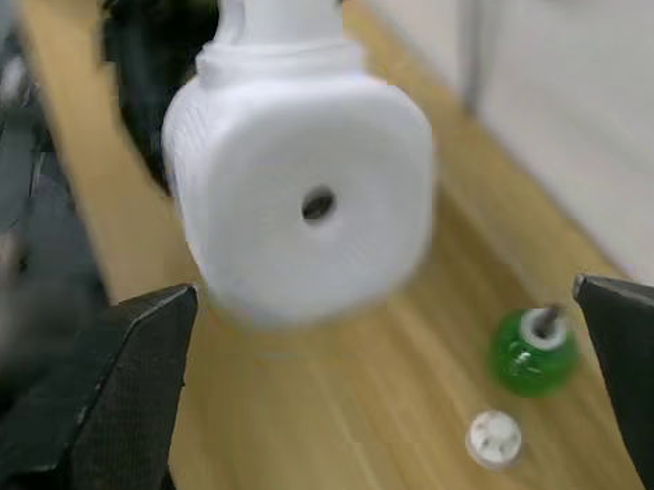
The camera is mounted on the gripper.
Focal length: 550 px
How far back from the lens is the spare green bottle?
I'd say 28.5 centimetres.

Looking at the picture, what's the actual width of the spare green bottle?
That'd be about 4.7 centimetres.

